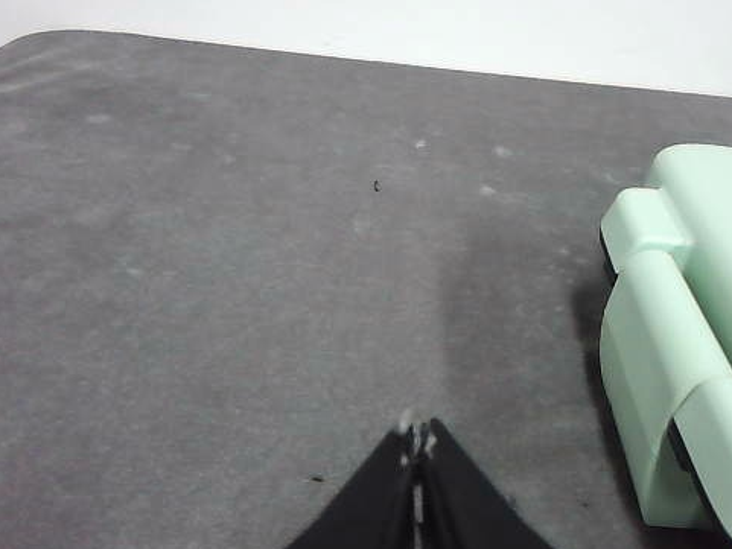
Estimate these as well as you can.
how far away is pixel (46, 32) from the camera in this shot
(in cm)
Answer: 69.4 cm
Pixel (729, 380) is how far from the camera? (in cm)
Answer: 19.6 cm
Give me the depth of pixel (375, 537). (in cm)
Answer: 8.2 cm
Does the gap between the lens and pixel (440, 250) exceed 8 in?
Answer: Yes
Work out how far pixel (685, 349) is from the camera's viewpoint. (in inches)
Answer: 8.5 in
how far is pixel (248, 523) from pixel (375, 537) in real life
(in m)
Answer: 0.173 m
